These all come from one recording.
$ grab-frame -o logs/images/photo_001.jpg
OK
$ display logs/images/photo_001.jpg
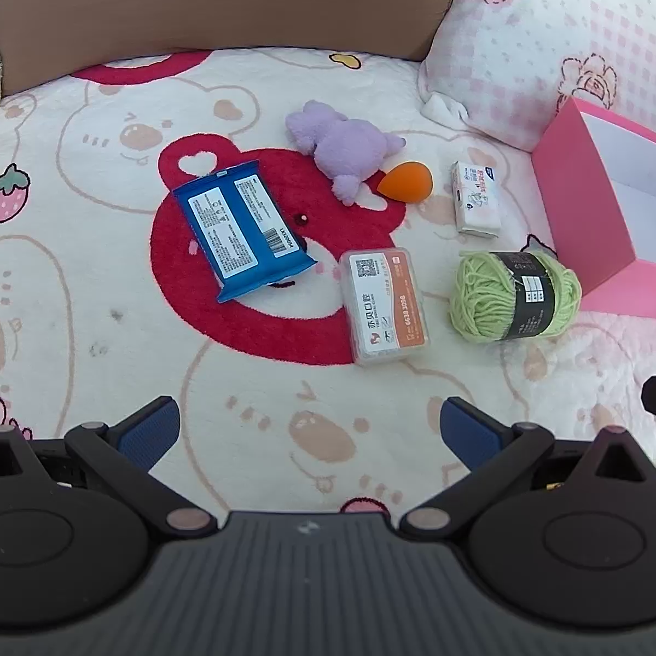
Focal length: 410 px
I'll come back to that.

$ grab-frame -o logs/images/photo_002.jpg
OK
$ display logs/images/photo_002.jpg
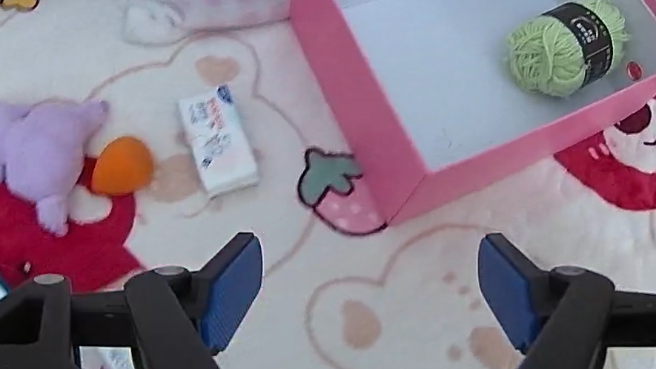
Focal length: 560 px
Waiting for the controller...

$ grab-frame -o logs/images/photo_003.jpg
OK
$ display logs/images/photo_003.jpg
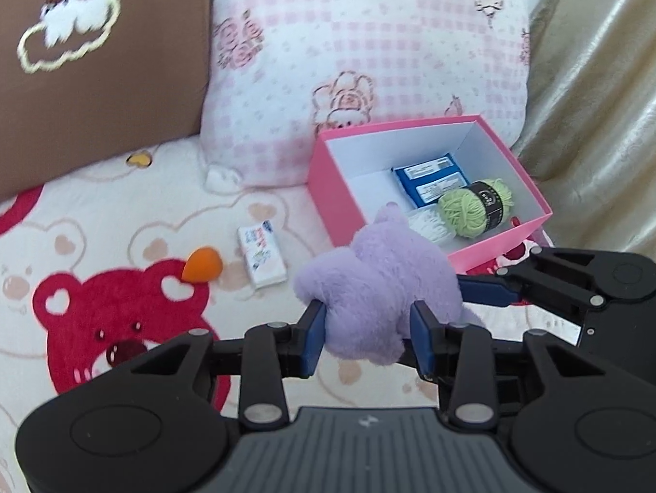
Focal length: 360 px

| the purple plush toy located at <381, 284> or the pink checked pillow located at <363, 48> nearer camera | The purple plush toy. |
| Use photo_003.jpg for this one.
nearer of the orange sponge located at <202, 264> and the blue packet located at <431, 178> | The orange sponge. |
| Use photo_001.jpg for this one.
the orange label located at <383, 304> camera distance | 31.4 centimeters. |
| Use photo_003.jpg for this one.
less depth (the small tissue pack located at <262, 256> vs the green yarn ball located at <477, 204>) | The small tissue pack. |
